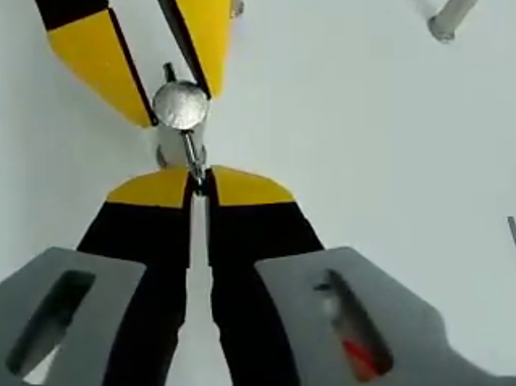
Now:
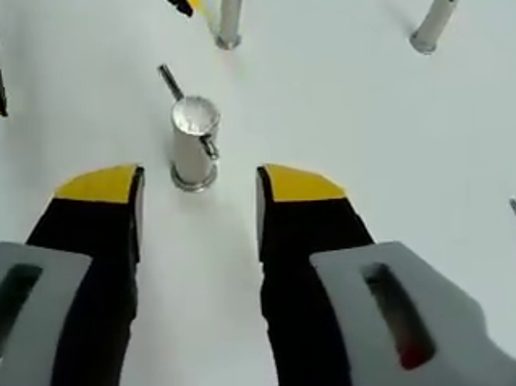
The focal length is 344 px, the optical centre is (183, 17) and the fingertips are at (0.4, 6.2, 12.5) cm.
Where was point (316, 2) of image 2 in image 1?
out of view
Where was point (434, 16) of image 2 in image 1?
[456, 3]
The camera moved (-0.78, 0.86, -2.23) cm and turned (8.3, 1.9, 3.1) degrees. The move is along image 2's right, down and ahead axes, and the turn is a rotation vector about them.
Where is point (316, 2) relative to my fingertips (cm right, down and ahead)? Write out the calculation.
Match in image 1: out of view, so can't triangulate
Depth by eye ≈ 29.4 cm
Right of the camera ≈ 12.0 cm
Down from the camera ≈ -1.4 cm
Offset = (right, down, depth) − fingertips = (12.0, -1.4, 29.4) − (0.4, 6.2, 12.5) = (11.6, -7.6, 16.9) cm
Between the fingers? no
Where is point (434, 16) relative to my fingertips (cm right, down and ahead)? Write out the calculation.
Match in image 1: (456, 3)
Lens distortion: too large to triangulate
Depth by eye ≈ 22.5 cm
Right of the camera ≈ 20.4 cm
Down from the camera ≈ -0.1 cm
Offset = (right, down, depth) − fingertips = (20.4, -0.1, 22.5) − (0.4, 6.2, 12.5) = (20.0, -6.3, 10.0) cm
Between the fingers? no
